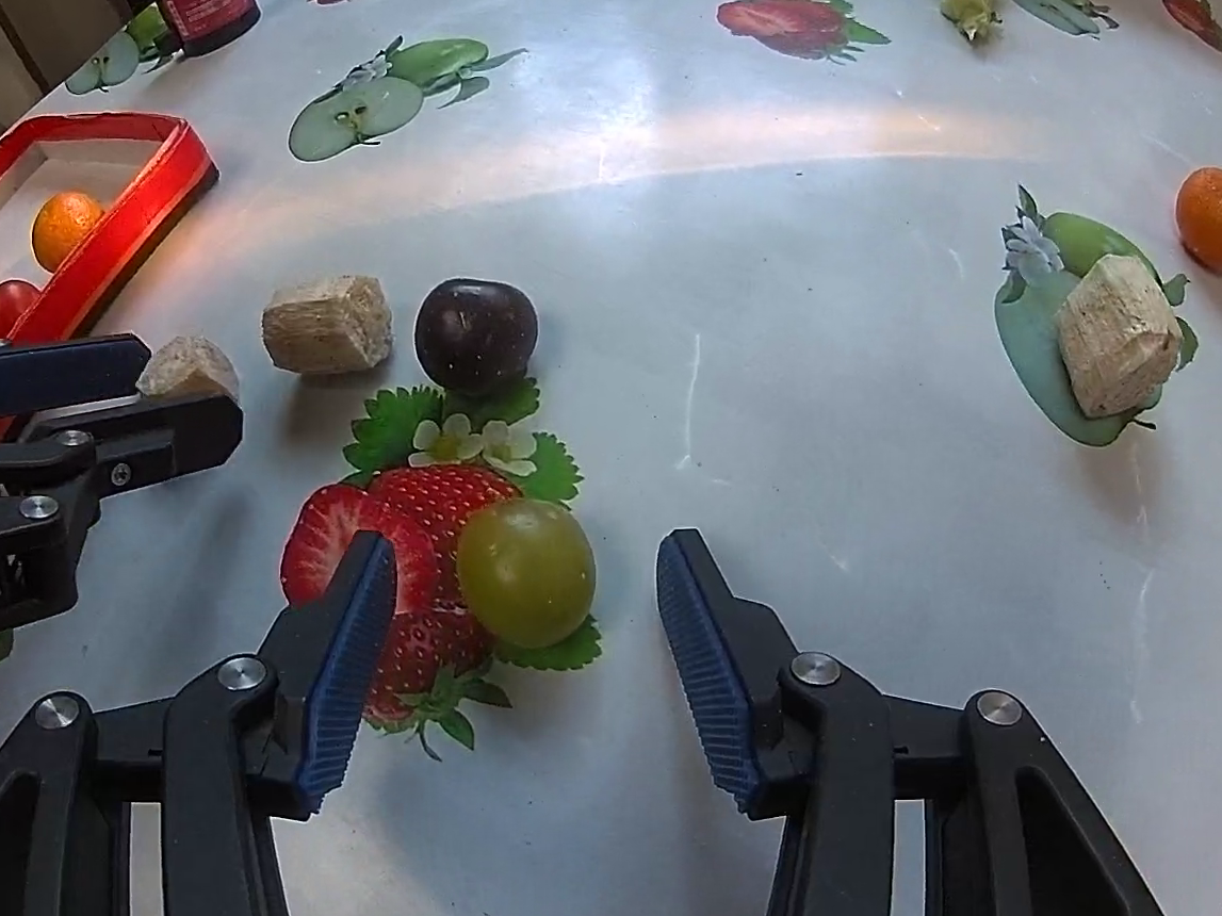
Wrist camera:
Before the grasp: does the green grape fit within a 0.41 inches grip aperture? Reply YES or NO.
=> NO
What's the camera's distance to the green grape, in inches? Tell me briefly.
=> Somewhere near 4.4 inches.
